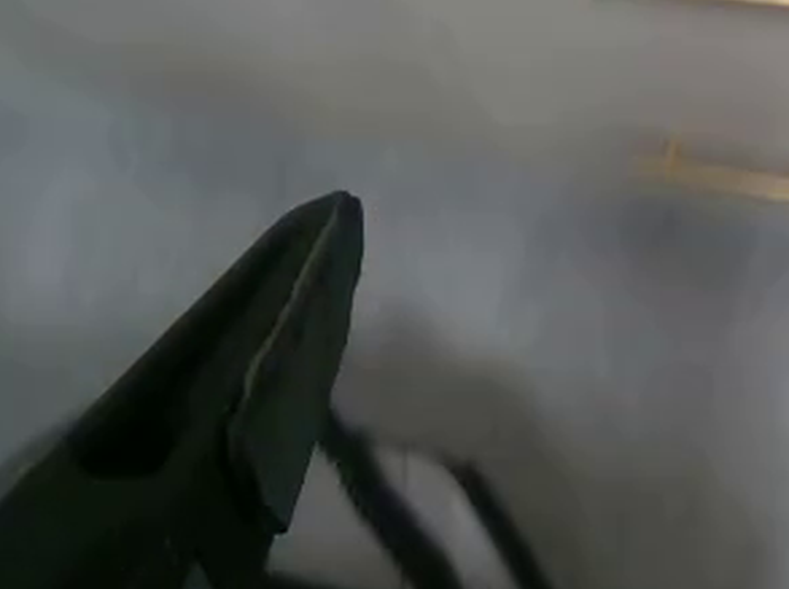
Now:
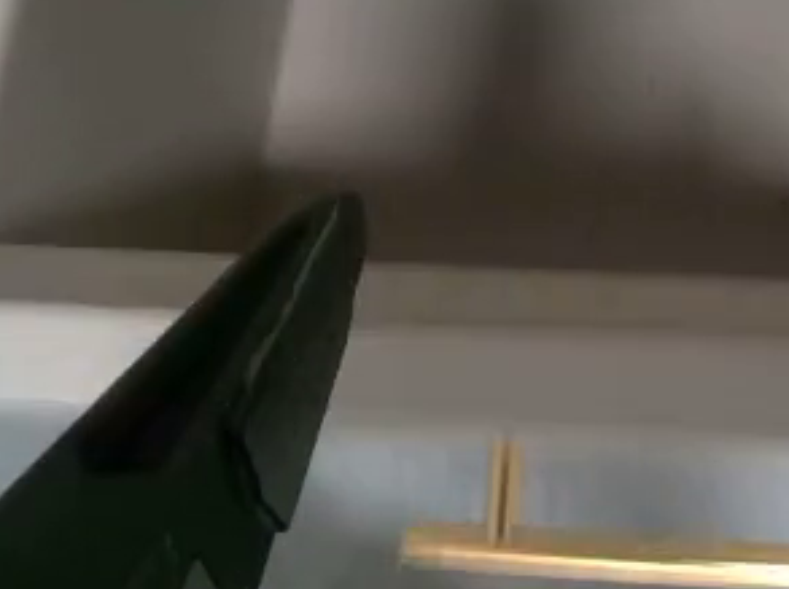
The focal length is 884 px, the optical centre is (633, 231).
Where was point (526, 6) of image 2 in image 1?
out of view
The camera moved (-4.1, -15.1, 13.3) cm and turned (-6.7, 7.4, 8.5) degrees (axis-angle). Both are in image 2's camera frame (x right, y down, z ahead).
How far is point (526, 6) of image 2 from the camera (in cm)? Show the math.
Same point in image 1: out of view, so can't triangulate
Estimated depth ≈ 32.5 cm
